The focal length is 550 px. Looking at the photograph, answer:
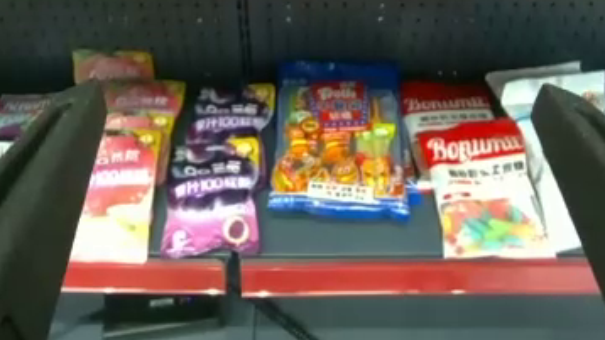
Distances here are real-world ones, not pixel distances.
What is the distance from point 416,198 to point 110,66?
0.45 m

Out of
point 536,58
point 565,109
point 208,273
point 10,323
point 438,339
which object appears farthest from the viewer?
point 438,339

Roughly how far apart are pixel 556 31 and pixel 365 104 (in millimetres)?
280

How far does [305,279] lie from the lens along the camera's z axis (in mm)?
626

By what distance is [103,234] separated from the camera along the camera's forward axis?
0.62 meters

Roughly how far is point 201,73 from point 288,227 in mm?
277

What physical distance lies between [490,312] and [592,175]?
38.20 inches

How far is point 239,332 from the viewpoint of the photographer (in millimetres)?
958

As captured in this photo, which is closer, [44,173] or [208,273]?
[44,173]

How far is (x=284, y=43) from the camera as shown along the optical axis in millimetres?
733

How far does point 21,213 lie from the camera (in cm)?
8.6

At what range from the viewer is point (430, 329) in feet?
3.23

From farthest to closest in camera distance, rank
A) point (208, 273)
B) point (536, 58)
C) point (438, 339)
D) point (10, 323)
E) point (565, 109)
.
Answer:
point (438, 339) → point (536, 58) → point (208, 273) → point (565, 109) → point (10, 323)

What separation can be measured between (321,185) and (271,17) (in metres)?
0.23

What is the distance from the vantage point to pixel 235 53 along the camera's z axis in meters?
0.75

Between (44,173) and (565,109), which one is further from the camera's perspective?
(565,109)

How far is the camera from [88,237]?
2.020 ft

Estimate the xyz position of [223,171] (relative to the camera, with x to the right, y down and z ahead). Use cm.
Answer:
(-9.6, 0.2, 66.6)

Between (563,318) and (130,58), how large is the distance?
84.4cm

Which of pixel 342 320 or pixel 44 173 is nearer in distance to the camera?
pixel 44 173

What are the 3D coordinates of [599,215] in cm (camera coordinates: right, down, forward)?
(5.4, 0.8, 10.5)

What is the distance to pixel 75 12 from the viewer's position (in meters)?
0.69

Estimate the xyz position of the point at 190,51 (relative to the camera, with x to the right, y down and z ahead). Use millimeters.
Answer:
(-156, -161, 745)
